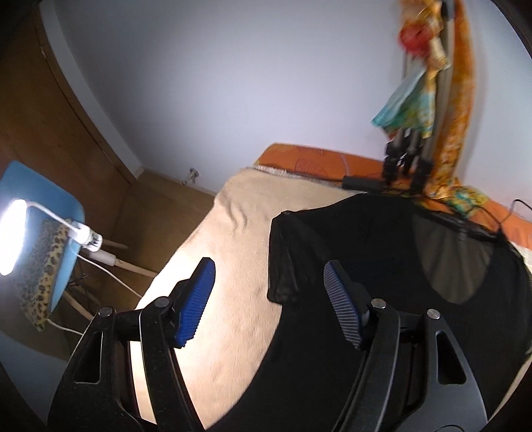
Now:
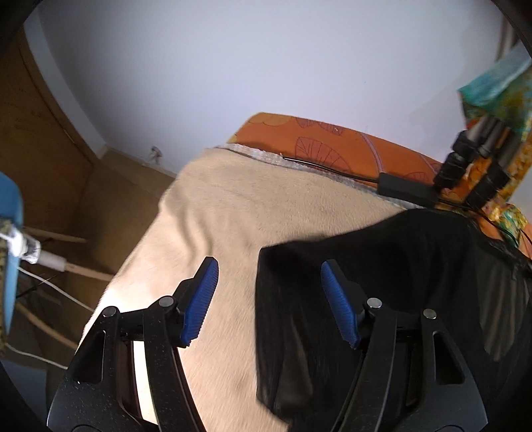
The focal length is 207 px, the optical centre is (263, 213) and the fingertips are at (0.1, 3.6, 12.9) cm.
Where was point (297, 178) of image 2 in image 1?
[294, 183]
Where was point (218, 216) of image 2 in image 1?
[250, 205]
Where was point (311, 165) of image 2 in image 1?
[303, 175]
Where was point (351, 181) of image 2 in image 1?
[327, 182]
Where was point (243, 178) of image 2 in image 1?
[263, 185]
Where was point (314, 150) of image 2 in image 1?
[306, 166]
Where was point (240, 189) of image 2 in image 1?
[261, 190]
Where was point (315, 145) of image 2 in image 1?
[307, 163]
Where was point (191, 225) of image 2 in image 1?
[234, 211]
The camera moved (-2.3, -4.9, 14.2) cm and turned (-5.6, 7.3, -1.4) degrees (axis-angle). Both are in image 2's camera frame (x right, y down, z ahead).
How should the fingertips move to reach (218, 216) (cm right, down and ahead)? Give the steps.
In image 1: (250, 205)
Lens distortion: small
Without the rotation = (250, 205) rotated by (5.6, -7.3, 1.4) degrees = (223, 184)
Parallax in y = 184 - 216 = -32 px
Pixels from centre = 184 - 213 = -29 px
Depth = (focal length * move down - pixels from centre * move ahead) / parallax = (207 * (-4.9) - (-29) * 14.2) / (-32) = (-1014.3 - (-411.8)) / (-32) = -602.5 / (-32) = 18.8 cm
Right of the camera = (x - centre x) * depth / focal length = (218 - 263) * 18.8 / 207 = -4.1 cm
Down from the camera = (y - centre y) * depth / focal length = (216 - 213) * 18.8 / 207 = 0.3 cm
Offset = (right, down, depth) - fingertips = (-4.1, 0.3, 18.8) - (0.1, 3.6, 12.9) = (-4.2, -3.3, 5.9) cm
Between the fingers? no
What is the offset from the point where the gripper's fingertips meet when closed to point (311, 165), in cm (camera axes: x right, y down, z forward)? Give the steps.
In image 1: (303, 175)
Lens distortion: small
Without the rotation = (303, 175) rotated by (5.6, -7.3, 1.4) degrees = (278, 155)
Parallax in x = 278 - 311 = -33 px
Pixels from centre = 278 - 263 = 15 px
Depth = (focal length * move right - pixels from centre * move ahead) / parallax = (207 * (-2.3) - 15 * 14.2) / (-33) = (-476.1 - 213) / (-33) = -689.1 / (-33) = 20.9 cm
Right of the camera ≈ 5.0 cm
Down from the camera ≈ -5.0 cm
Offset = (right, down, depth) - fingertips = (5.0, -5.0, 20.9) - (0.1, 3.6, 12.9) = (4.9, -8.6, 8.0) cm
Between the fingers? no
